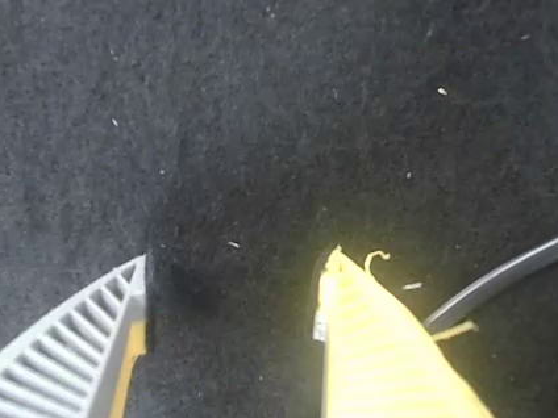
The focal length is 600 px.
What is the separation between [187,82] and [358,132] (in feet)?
0.120

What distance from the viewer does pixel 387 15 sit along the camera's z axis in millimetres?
122

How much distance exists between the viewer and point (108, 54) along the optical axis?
118mm

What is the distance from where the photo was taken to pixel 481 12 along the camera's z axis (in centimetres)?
12.3

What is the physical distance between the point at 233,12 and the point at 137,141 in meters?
0.033

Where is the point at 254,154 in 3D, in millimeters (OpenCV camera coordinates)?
(-5, -11, 124)

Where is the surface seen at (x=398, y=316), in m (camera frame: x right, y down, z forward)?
(0.020, 0.018, 0.104)

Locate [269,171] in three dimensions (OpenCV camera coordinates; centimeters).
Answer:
(-0.2, -0.8, 12.4)

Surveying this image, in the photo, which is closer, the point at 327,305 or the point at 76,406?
the point at 76,406

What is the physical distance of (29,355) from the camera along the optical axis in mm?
90

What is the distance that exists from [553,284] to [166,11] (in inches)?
3.84

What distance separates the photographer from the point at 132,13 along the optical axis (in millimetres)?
117

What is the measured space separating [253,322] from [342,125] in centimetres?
4.6

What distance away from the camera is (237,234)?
0.412 feet

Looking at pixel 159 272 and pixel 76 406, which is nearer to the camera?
pixel 76 406

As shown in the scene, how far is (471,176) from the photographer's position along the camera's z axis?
0.419 feet

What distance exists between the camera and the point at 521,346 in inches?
5.27

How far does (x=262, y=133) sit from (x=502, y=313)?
6.3 cm

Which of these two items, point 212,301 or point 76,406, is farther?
point 212,301

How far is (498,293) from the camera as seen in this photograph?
13.2 cm

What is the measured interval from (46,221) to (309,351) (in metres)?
0.062
